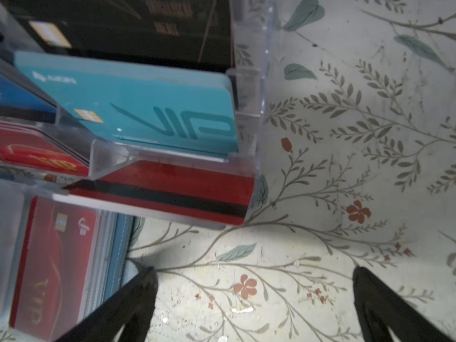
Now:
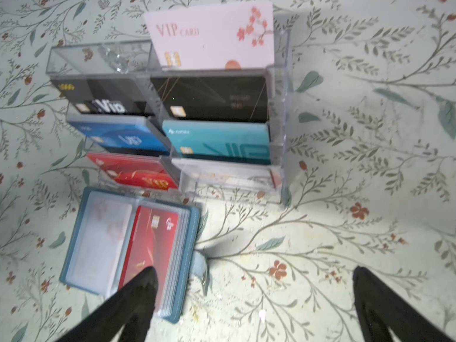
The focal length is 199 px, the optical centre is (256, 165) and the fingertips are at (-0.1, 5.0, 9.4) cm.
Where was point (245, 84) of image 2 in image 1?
out of view
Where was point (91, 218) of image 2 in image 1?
out of view
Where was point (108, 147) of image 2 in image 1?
out of view
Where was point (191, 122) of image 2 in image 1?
[78, 59]
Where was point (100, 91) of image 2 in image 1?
out of view
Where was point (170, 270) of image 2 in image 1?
[88, 292]
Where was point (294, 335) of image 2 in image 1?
out of view
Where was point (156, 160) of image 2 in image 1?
[32, 131]
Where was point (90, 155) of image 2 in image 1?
out of view
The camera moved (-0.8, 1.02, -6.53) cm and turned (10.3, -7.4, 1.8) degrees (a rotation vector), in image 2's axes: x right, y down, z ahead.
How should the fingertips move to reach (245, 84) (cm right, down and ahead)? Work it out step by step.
Same point in image 1: out of view, so can't triangulate
Depth ≈ 13.0 cm
Right of the camera ≈ -0.7 cm
Down from the camera ≈ -4.9 cm
Offset = (right, down, depth) - fingertips = (-0.7, -4.9, 13.0) - (-0.1, 5.0, 9.4) = (-0.6, -9.9, 3.6) cm
Between the fingers? no
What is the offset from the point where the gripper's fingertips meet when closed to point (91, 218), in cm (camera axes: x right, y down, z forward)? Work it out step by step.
Same point in image 1: out of view, so can't triangulate
Depth ≈ 22.9 cm
Right of the camera ≈ -19.0 cm
Down from the camera ≈ 5.8 cm
Offset = (right, down, depth) - fingertips = (-19.0, 5.8, 22.9) - (-0.1, 5.0, 9.4) = (-18.9, 0.8, 13.5) cm
Between the fingers? no
